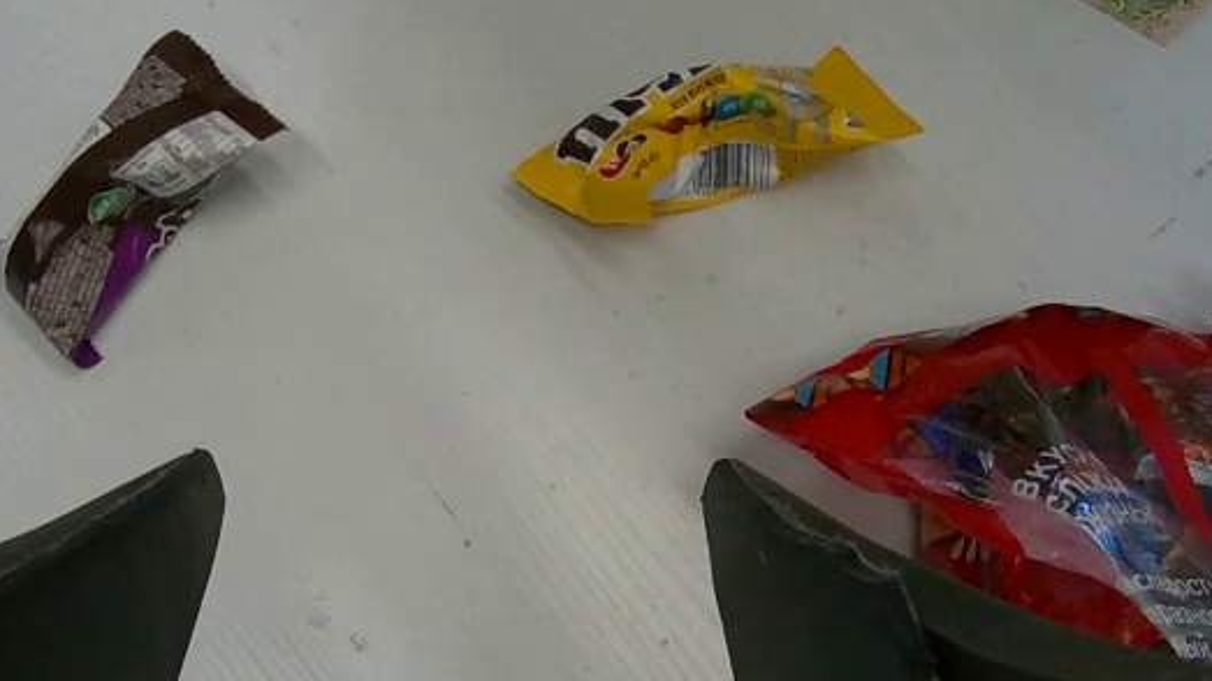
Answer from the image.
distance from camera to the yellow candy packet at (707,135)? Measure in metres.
Around 0.330 metres
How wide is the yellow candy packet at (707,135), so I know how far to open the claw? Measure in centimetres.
Around 5.0 centimetres
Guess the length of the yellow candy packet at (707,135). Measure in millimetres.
Around 134 millimetres
